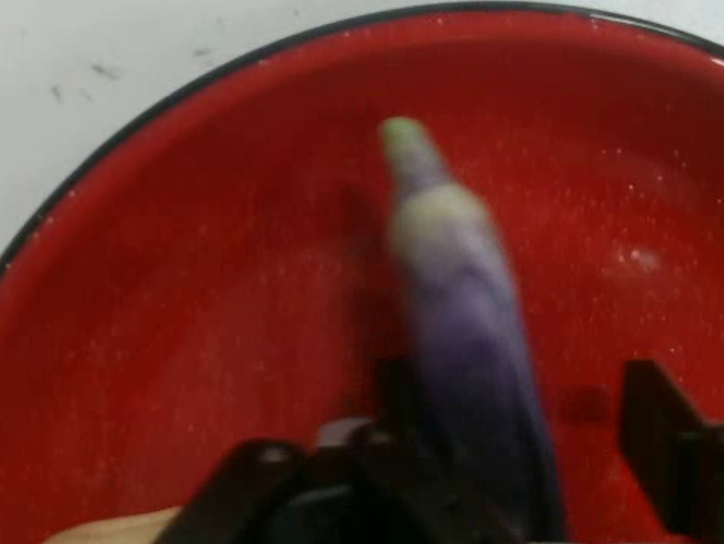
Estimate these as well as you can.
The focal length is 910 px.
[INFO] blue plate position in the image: not in the image
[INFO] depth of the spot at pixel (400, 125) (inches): 8.4
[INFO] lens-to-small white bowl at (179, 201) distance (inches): not visible
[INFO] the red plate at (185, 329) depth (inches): 8.9
